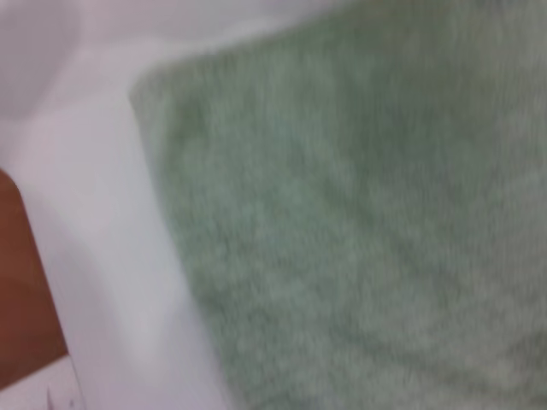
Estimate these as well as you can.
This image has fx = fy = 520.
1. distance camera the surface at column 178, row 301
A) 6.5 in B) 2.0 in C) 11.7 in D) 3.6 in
C
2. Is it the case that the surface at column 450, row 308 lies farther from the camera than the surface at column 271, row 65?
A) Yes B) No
B
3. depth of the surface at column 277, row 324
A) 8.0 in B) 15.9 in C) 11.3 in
C
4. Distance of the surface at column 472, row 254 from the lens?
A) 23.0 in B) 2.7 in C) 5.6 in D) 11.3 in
D
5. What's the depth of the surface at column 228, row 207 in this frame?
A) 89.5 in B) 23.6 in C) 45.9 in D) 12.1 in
D
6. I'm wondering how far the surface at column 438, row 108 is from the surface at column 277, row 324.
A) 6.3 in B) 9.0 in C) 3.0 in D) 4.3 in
A
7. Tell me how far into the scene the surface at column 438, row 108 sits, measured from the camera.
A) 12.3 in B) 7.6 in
A
